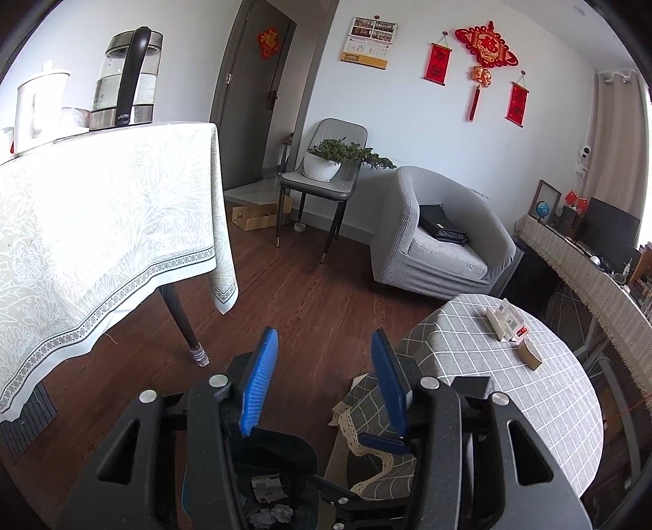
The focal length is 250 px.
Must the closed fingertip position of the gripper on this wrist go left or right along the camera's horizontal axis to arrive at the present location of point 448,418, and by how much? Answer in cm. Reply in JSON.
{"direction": "right", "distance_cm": 3.7}

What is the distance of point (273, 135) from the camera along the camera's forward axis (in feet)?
8.21

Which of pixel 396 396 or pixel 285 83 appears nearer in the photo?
pixel 396 396

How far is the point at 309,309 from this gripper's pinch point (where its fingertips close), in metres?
1.00

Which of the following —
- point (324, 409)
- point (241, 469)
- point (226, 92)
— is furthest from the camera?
point (226, 92)

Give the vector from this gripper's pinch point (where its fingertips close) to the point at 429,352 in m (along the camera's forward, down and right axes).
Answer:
(0.181, 0.077, 0.145)

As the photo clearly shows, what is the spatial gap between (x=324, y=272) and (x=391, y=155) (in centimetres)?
90.8

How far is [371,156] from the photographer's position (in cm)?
136.1

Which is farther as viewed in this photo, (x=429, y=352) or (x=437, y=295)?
(x=437, y=295)

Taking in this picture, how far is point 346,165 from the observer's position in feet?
4.93

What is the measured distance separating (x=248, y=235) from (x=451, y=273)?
1.23 m

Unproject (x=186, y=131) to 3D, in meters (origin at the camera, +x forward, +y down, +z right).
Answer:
(0.313, -0.223, -0.221)

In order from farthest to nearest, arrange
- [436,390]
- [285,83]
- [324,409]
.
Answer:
[285,83] > [324,409] > [436,390]

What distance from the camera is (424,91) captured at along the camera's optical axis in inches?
48.94

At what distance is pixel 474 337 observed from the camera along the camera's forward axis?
34.9 centimetres

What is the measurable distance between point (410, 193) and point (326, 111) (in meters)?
0.93

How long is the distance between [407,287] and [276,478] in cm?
103.1

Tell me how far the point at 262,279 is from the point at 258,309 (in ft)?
0.72

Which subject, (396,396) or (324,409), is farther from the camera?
(324,409)

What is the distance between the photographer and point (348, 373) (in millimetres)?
860

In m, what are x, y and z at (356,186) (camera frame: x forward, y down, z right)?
(1.647, -0.579, 0.221)

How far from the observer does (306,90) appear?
1.44 m

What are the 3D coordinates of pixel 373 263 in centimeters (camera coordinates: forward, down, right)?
(132.0, -3.4, 26.0)

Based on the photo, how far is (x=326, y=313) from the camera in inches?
44.00

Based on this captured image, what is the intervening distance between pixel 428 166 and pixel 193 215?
5.076 feet

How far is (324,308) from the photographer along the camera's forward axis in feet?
3.74

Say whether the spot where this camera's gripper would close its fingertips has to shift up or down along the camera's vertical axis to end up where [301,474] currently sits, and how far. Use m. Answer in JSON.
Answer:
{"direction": "down", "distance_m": 0.416}
